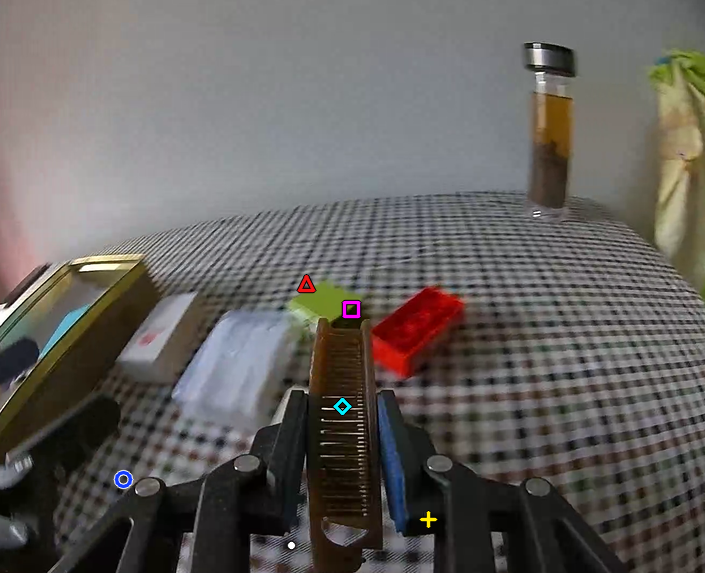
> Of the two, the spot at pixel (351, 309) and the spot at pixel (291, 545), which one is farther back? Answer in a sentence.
Between the spot at pixel (291, 545) and the spot at pixel (351, 309), the one that lies farther from the camera is the spot at pixel (351, 309).
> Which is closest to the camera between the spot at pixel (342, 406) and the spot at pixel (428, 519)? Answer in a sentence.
Between the spot at pixel (342, 406) and the spot at pixel (428, 519), the one more in the foreground is the spot at pixel (428, 519).
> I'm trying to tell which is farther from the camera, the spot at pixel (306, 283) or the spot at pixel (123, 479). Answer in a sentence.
Measured from the camera, the farther of the spot at pixel (306, 283) and the spot at pixel (123, 479) is the spot at pixel (306, 283).
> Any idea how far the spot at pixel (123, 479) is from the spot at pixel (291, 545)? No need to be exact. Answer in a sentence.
Going straight from the spot at pixel (123, 479) to the spot at pixel (291, 545) covers 4 inches.
